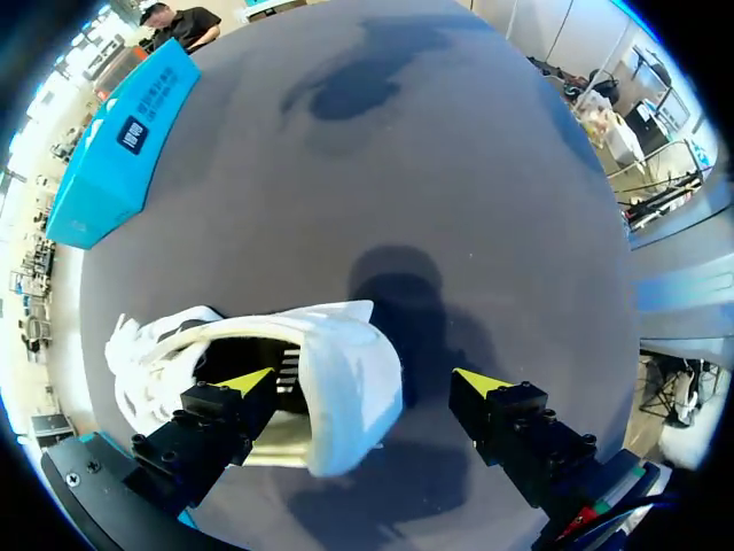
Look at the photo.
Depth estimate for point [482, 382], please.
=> About 3 in.
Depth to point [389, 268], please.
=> About 7 in.
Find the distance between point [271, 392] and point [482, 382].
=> About 4 in.
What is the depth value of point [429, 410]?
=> About 6 in.
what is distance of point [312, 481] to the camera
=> About 6 in.
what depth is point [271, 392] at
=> About 4 in.
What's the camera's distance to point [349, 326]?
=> About 4 in.
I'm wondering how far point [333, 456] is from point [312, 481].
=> About 7 in.
